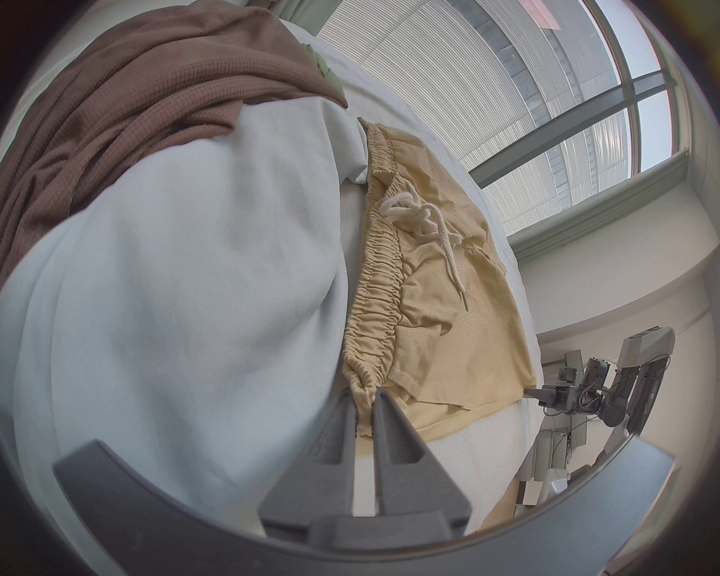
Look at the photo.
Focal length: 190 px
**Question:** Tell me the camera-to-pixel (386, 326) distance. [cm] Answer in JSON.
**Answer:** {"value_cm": 10.8}

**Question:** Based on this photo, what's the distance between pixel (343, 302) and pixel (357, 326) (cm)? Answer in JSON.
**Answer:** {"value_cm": 1.5}

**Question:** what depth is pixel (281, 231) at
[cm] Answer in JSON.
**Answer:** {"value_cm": 8.2}

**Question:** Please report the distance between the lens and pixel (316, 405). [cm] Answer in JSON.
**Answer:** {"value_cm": 7.3}

